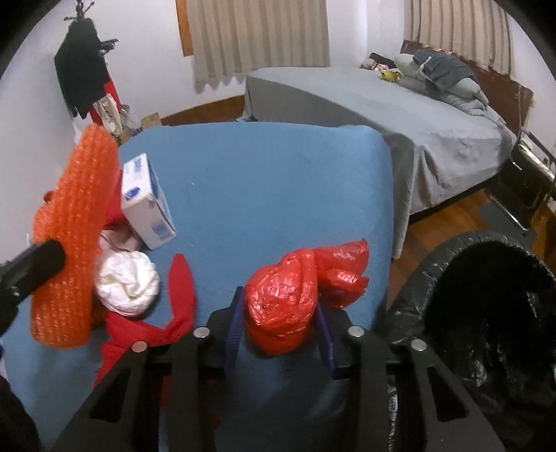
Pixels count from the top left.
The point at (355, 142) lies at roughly 29.2 cm from the camera.
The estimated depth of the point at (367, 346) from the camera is 6.4 cm.
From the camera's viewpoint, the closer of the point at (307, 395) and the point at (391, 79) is the point at (307, 395).
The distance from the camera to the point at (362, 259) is 11.0 cm.
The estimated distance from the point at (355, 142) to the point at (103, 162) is 31.8 cm.
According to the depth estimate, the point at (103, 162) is 8.0 cm from the camera.
